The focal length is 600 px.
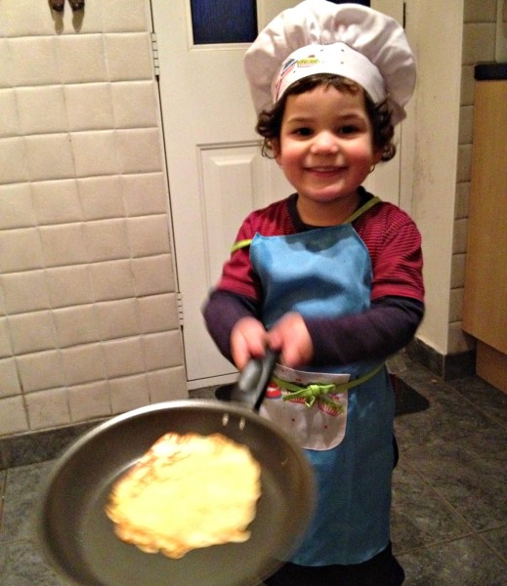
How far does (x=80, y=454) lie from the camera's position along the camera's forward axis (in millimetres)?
700

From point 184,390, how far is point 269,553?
115 centimetres

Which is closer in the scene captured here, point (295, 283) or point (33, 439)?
point (295, 283)

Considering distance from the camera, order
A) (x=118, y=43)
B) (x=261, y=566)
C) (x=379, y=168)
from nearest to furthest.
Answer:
(x=261, y=566) < (x=118, y=43) < (x=379, y=168)

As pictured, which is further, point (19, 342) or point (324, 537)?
point (19, 342)

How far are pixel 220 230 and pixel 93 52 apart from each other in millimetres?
640

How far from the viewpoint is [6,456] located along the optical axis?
1.64m

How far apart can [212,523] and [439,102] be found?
4.92ft

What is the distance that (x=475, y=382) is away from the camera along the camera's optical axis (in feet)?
6.28

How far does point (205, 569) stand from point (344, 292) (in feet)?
1.31

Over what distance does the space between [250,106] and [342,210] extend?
982 mm

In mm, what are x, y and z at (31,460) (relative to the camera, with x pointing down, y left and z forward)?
(466, 617, 1666)

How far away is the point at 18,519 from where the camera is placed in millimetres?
1447

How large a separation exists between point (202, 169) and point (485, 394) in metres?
1.10

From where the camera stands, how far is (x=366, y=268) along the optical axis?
32.8 inches

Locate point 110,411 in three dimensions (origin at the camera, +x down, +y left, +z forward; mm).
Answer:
(333, 401, 1681)

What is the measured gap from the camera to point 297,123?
80 centimetres

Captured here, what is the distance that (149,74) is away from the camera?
1435 mm

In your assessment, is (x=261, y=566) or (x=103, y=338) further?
(x=103, y=338)

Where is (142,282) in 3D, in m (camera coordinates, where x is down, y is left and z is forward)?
(-0.03, 0.29, 1.58)

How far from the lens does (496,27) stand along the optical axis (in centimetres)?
164

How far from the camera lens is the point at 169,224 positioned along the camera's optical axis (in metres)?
1.59

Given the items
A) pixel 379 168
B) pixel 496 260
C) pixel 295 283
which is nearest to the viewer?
pixel 295 283
